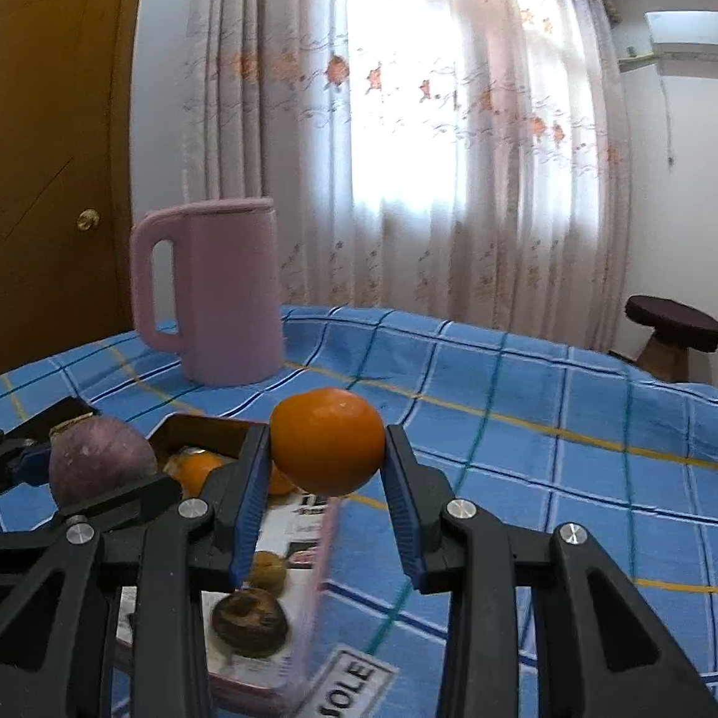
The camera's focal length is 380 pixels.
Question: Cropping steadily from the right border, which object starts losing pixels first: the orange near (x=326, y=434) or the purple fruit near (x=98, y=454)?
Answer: The orange.

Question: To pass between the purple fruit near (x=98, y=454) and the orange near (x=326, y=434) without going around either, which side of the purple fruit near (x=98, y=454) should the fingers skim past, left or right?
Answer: Right.

